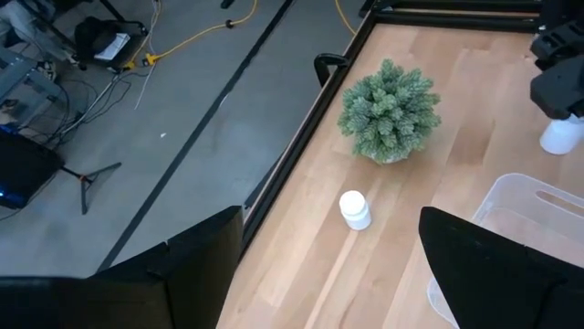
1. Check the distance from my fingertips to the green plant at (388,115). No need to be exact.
34 cm away.
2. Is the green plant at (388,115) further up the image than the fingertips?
Yes.
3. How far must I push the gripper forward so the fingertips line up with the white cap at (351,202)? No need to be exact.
28 cm from the fingertips.
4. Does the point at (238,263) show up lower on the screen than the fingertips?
Yes.
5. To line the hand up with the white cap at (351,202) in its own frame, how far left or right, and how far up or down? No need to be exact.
The gripper should go 7 cm right and 13 cm down.
